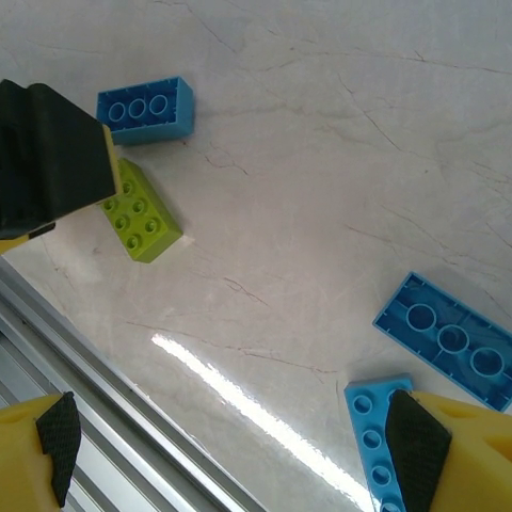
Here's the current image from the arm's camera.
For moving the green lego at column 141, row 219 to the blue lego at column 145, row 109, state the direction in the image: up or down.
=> up
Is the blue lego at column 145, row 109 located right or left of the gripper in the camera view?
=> left
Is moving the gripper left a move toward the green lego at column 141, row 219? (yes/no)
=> yes
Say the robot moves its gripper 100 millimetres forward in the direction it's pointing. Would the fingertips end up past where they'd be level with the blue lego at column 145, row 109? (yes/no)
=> no
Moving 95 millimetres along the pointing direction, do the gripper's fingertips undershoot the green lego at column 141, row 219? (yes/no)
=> yes
